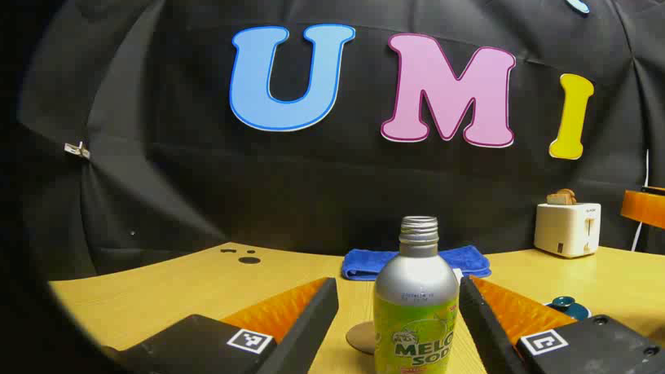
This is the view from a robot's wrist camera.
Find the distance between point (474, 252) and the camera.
Approximately 0.484 m
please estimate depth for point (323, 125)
Approximately 0.503 m
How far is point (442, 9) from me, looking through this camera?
Approximately 0.427 m
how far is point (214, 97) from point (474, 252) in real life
Approximately 0.695 m
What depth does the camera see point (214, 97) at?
Approximately 0.526 m
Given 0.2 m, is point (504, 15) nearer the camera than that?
Nope
